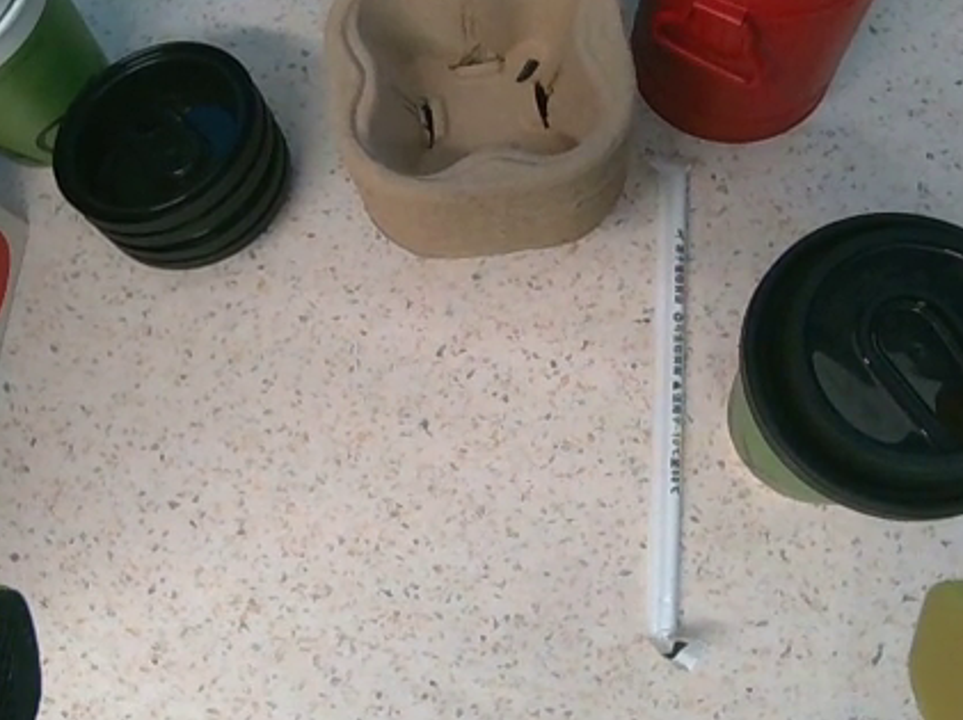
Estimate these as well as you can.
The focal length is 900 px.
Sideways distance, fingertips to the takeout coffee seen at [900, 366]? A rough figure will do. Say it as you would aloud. right twelve centimetres
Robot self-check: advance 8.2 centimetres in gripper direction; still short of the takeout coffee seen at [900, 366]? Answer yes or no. yes
